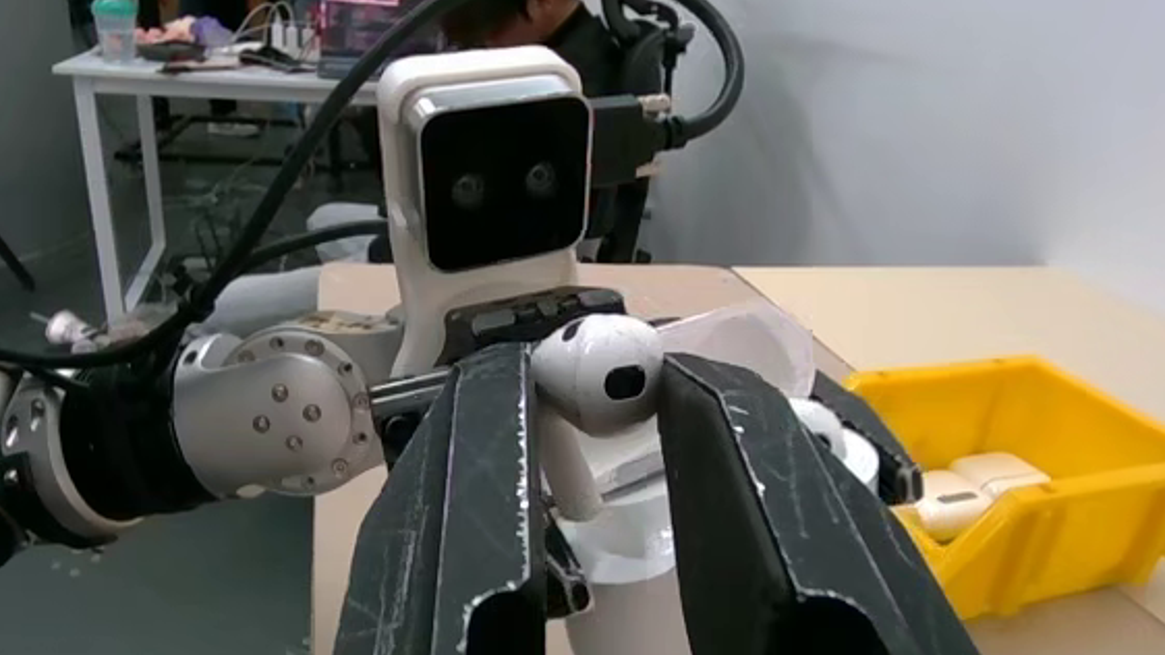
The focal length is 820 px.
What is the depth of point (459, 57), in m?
0.190
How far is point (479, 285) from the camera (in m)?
0.204
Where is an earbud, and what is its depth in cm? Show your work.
Location: (595, 369)
Edges: (597, 316), (597, 434)
Span in pixels = 434 - 316 = 118 px
Physical span: about 1.4 cm
Depth = focal length * physical span / span in pixels = 820 * 1.4 / 118 = 9.7 cm
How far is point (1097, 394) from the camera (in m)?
0.449
